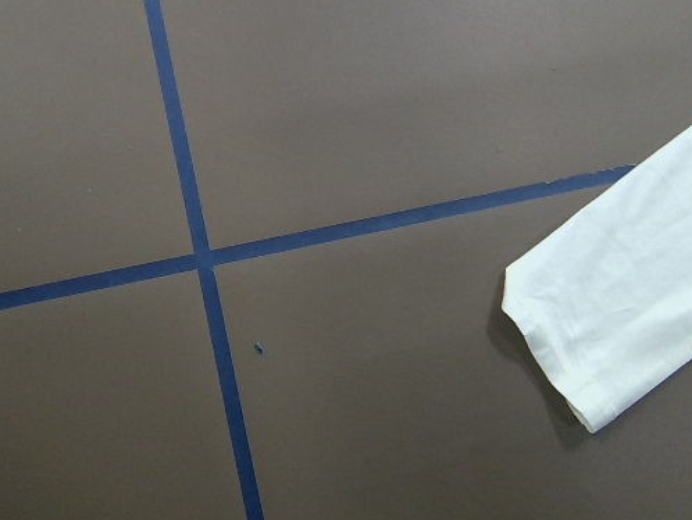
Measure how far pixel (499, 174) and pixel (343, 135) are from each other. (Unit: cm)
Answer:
10.7
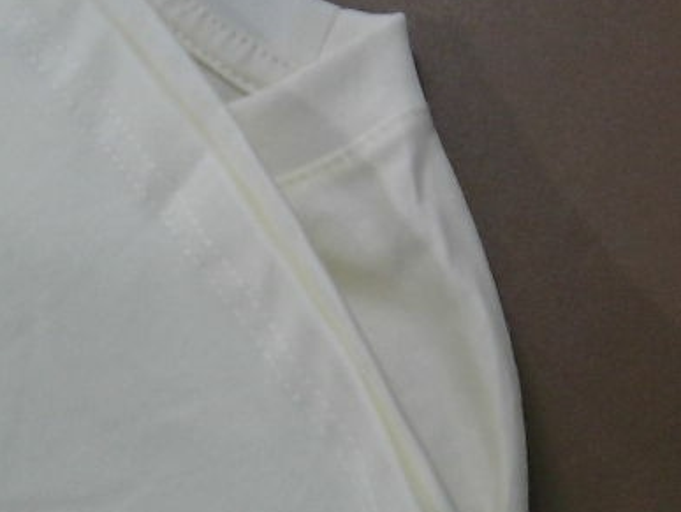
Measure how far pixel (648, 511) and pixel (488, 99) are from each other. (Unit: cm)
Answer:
9.7
